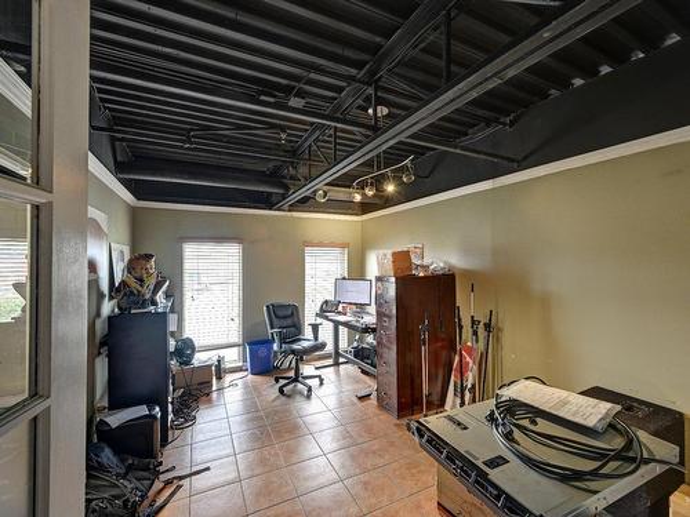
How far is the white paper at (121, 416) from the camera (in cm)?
253.3
